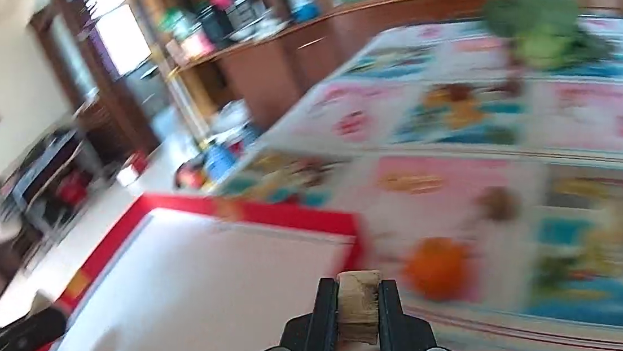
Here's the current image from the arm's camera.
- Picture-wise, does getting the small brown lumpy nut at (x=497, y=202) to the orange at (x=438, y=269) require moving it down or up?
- Down
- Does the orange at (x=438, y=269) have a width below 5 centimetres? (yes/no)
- Yes
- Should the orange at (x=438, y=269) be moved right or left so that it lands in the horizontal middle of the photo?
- Left
